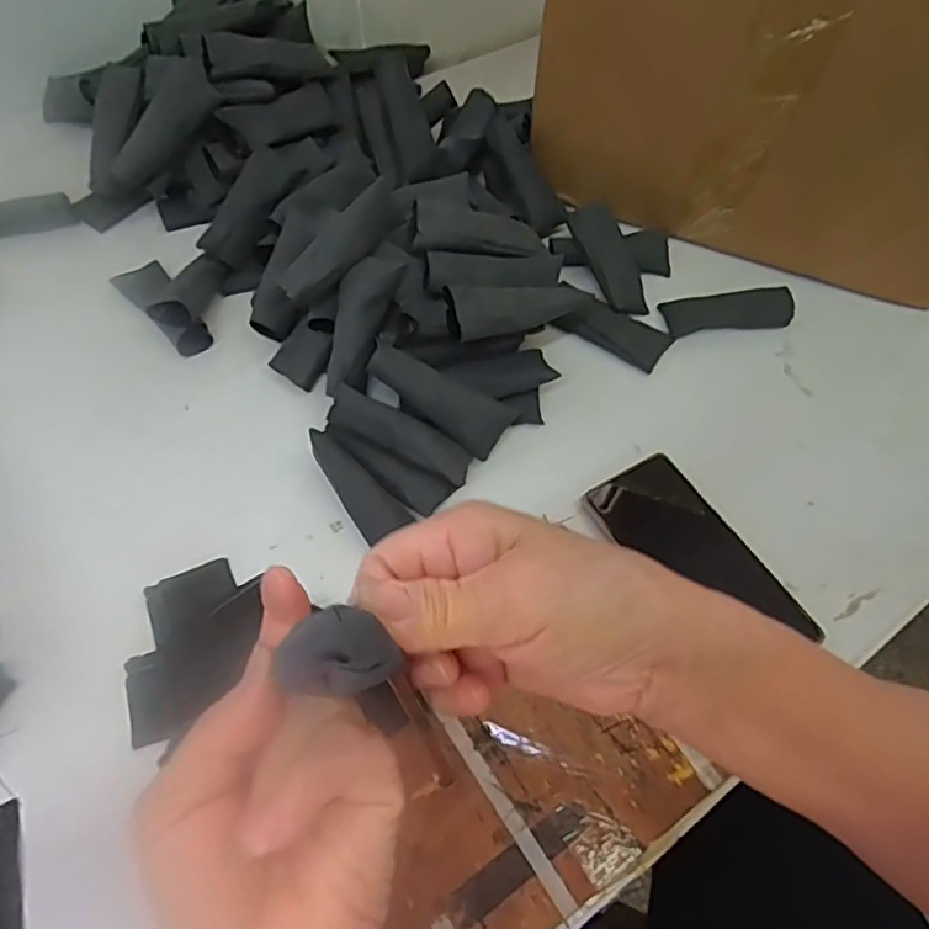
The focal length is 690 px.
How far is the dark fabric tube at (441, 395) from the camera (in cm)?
48.0
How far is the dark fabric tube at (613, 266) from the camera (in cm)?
58.2
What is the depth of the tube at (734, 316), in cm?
57.8
